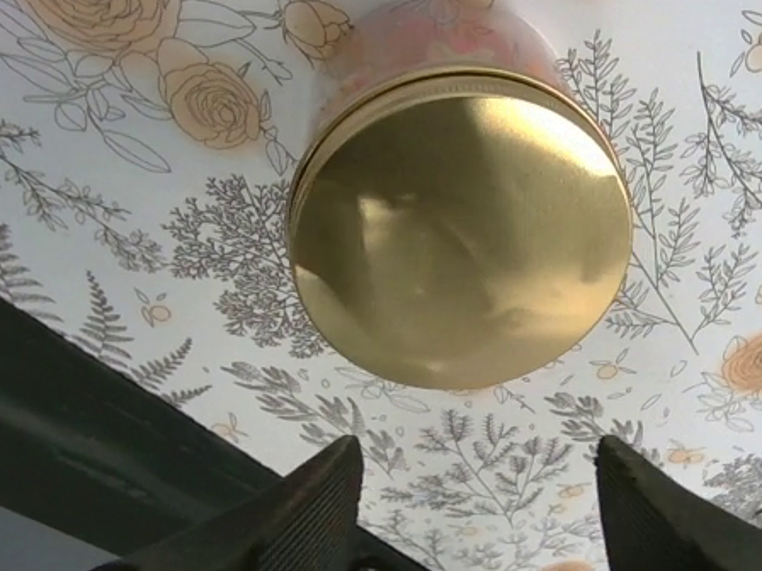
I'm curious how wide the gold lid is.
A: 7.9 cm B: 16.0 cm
A
